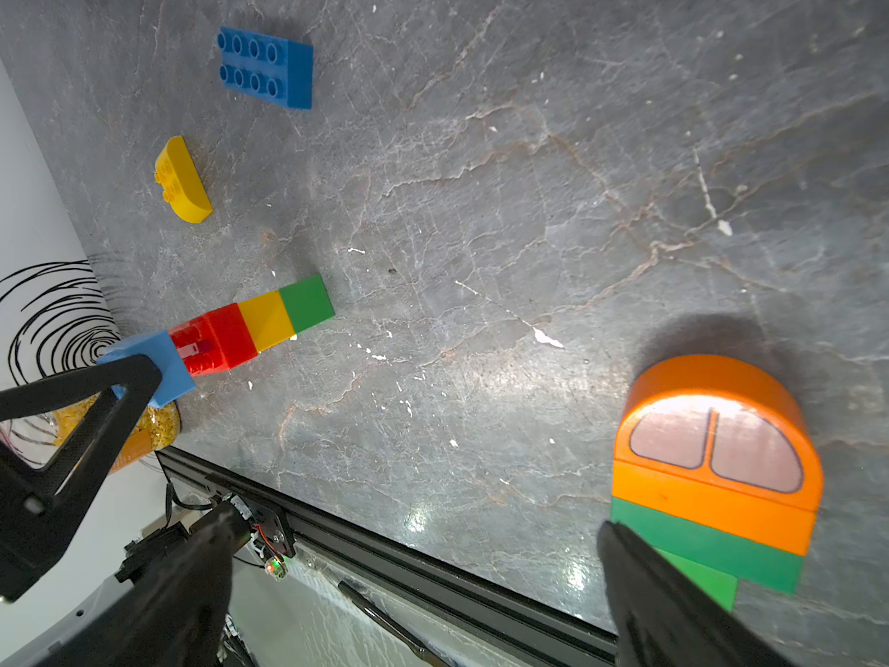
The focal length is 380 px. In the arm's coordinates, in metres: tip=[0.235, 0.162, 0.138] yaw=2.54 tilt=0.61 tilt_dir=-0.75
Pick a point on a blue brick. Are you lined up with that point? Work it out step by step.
Blue brick: pixel (264, 68)
Where the gripper would land if lowered vertically: (565, 351)
Gap right in the image ≈ -0.187 m
Gap up in the image ≈ 0.134 m
Image right, in the arm's axes = (cos(yaw), sin(yaw)) = (cos(2.54), sin(2.54)) = (-0.824, 0.566)
Image up, in the arm's axes = (-sin(yaw), cos(yaw)) = (-0.566, -0.824)
Move = gap right × image right + gap up × image up = -0.187 × (-0.824, 0.566) + 0.134 × (-0.566, -0.824) = (0.078, -0.216) m
New position = tip + move = (0.235, 0.162) + (0.078, -0.216) = (0.313, -0.054) m
Length of the move = √(0.078² + (-0.216)²) = 0.230 m
Lined up (within 0.02 m)? 0.230 ≥ 0.02, so no
